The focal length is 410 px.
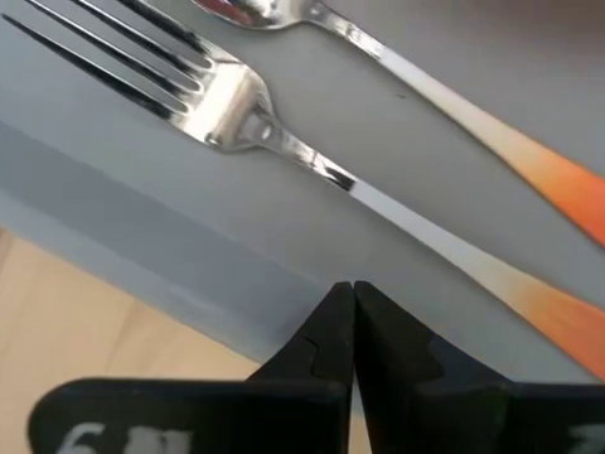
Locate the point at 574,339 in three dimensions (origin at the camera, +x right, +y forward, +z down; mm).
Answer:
(81, 119, 34)

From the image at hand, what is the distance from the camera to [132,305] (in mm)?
137

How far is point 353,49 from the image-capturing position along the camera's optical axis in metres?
0.119

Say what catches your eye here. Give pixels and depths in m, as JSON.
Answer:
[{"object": "fork", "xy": [281, 139], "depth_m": 0.121}]

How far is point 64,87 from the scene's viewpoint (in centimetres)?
13.0

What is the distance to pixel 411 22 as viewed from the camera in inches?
4.56

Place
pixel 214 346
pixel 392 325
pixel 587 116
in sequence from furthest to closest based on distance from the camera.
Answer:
pixel 214 346 > pixel 587 116 > pixel 392 325

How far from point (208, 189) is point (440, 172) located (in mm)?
71

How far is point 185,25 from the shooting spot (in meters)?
0.121

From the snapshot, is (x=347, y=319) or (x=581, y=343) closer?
(x=347, y=319)

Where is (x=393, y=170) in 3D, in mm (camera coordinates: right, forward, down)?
(27, 122, -17)

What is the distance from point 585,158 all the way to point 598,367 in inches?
2.43

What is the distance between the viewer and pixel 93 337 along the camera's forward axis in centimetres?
14.1

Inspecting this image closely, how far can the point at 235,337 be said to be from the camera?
12.3 cm

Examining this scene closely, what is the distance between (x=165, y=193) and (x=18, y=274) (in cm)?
6.3

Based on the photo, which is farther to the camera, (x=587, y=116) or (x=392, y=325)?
(x=587, y=116)

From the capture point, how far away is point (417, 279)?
0.124m
